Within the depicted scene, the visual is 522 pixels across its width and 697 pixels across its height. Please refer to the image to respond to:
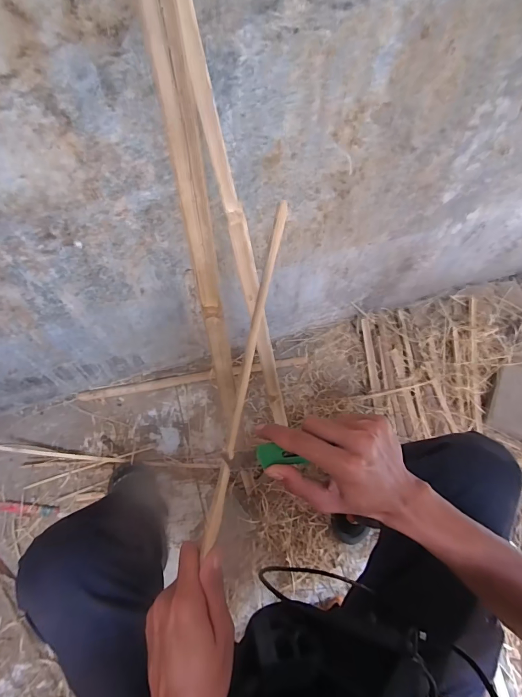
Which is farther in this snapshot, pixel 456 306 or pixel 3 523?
pixel 456 306

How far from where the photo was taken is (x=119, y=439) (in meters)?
0.988

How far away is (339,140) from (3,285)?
0.669 meters

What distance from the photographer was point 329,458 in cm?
30.3

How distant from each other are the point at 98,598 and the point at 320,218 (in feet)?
2.437

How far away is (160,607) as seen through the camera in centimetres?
29.0

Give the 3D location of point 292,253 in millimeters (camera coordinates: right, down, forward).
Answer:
(68, -210, 839)

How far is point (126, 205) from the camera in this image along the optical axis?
25.05 inches

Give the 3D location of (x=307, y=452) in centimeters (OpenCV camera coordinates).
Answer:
(4.0, 9.2, 31.2)

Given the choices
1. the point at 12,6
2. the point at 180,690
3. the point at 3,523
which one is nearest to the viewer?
the point at 180,690

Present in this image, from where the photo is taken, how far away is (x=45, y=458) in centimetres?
95.4

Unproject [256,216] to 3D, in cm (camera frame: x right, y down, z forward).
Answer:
(-1.1, -25.7, 73.8)

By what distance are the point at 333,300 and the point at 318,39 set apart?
631mm

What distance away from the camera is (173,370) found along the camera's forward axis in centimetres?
109.4

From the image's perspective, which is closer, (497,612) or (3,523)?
(497,612)

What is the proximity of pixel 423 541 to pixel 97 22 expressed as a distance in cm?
66.1

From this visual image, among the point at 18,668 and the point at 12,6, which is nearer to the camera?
the point at 12,6

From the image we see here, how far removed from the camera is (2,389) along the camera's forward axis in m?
0.927

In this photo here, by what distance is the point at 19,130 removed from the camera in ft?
1.623

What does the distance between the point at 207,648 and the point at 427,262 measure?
105.3 centimetres

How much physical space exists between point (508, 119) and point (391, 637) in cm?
87.7

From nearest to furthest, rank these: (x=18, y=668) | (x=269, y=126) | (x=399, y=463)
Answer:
(x=399, y=463)
(x=269, y=126)
(x=18, y=668)

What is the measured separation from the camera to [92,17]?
0.436m
